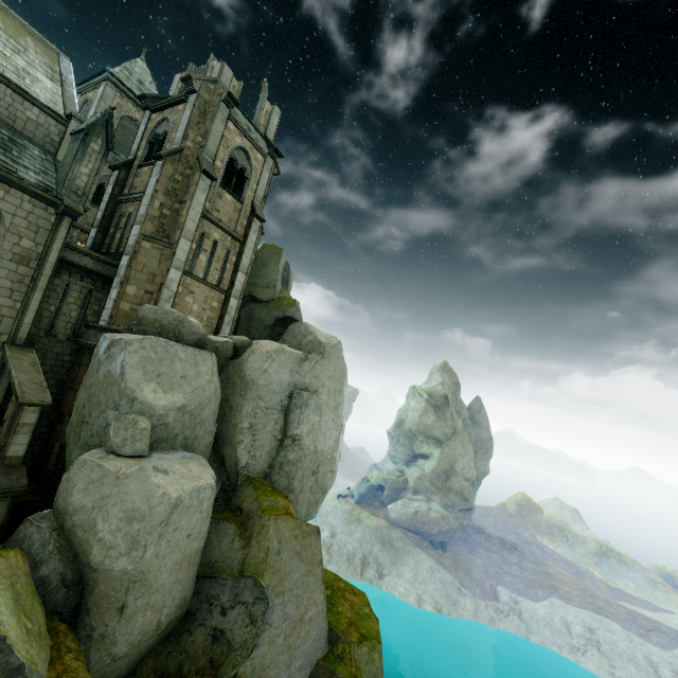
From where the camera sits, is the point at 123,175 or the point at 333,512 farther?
the point at 333,512

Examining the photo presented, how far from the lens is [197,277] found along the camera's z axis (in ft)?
61.4

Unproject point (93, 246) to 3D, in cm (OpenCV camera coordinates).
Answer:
(-1352, -511, 1869)

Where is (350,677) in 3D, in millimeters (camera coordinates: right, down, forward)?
(425, 12933, 12953)

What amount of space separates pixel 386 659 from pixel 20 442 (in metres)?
38.8

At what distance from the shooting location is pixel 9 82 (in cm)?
1490

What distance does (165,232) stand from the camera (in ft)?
57.6

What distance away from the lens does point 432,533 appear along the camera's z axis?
157ft

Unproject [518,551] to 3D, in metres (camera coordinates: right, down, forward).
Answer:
(29.17, 34.50, 55.06)

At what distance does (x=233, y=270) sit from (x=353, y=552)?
42.0 metres

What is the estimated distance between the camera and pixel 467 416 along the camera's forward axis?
2544 inches

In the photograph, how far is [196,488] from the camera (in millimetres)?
11492

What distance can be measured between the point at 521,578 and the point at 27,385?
59.9m

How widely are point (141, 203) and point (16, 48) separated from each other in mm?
10111

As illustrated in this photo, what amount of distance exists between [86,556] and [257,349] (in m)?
9.88

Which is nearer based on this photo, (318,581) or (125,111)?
(318,581)

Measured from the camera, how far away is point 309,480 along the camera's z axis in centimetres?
1841

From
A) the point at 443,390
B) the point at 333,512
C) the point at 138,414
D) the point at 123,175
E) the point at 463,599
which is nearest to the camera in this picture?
the point at 138,414

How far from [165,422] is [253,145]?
17358mm

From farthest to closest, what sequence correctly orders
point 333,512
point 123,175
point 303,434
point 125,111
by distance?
point 333,512 > point 125,111 > point 123,175 > point 303,434

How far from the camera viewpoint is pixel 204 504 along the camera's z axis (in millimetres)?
11969

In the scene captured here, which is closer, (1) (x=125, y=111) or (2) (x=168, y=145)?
(2) (x=168, y=145)

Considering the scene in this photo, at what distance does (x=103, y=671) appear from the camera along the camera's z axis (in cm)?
979
